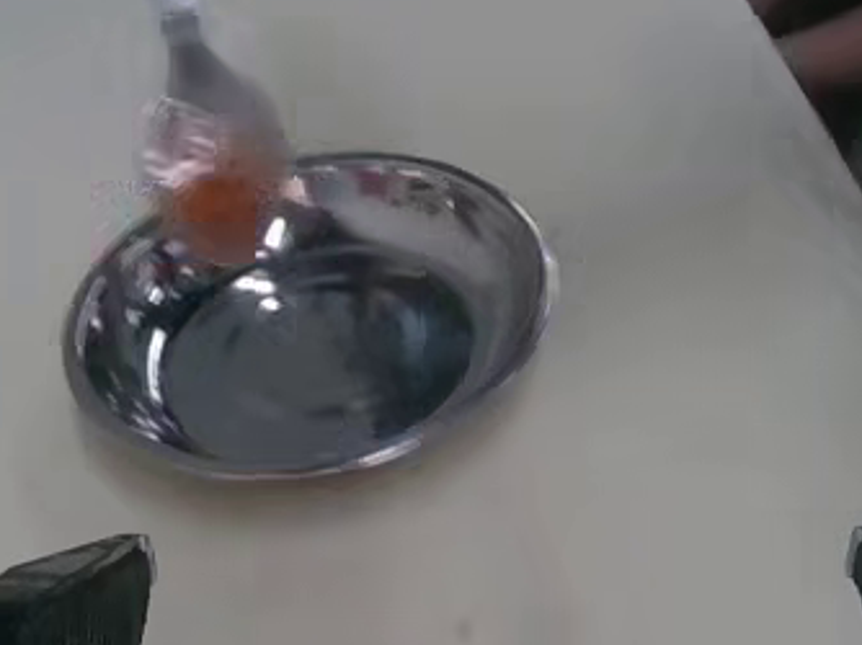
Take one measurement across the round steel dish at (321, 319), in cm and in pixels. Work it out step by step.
Real size: about 13.5 cm
Edge pixels: (86, 412), (538, 234)
Apparent size = sqrt((538 - 86)^2 + (412 - 234)^2) = 486 px
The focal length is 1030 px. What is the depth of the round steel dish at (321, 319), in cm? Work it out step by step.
Depth = focal length * real size / apparent size = 1030 * 13.5 / 486 = 28.6 cm
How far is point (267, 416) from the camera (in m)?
0.289
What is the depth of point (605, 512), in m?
0.258
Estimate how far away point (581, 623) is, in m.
0.238
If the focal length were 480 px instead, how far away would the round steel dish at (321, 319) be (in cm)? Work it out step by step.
Depth = focal length * real size / apparent size = 480 * 13.5 / 486 = 13.3 cm
